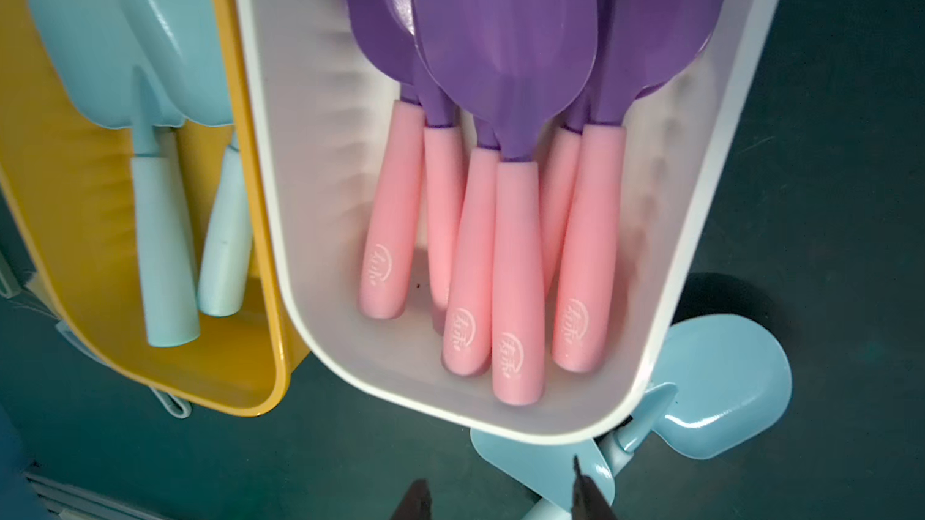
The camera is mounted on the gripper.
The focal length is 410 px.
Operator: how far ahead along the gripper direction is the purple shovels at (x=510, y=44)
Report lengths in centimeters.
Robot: 10.5
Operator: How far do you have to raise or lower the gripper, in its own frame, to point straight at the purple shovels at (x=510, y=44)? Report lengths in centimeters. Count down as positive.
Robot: -9.2
